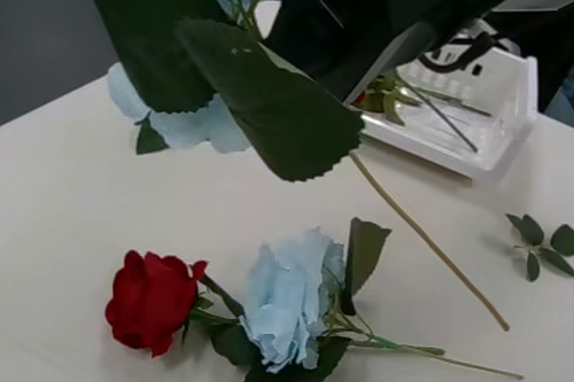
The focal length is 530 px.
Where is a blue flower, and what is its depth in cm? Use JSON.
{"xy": [289, 296], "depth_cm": 40.7}
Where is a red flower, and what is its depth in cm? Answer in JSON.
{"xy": [146, 303], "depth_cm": 40.4}
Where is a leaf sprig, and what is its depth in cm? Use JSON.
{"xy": [563, 240], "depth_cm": 70.8}
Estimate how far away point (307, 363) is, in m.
0.412
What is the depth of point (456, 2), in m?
0.294
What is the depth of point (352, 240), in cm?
49.2
